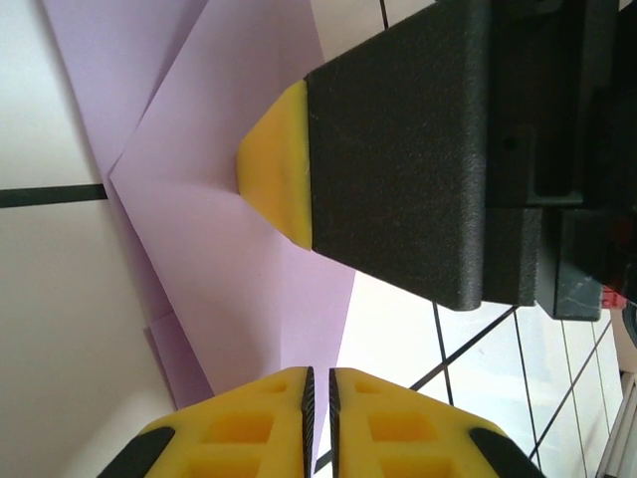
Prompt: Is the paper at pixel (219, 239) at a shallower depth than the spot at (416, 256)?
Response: no

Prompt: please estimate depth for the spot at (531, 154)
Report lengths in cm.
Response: 6.9 centimeters

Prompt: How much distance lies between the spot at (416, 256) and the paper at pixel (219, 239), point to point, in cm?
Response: 6.6 centimeters

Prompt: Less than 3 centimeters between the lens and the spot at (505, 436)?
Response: no

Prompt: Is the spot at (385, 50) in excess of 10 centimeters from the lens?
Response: no

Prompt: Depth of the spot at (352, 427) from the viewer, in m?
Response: 0.064 meters

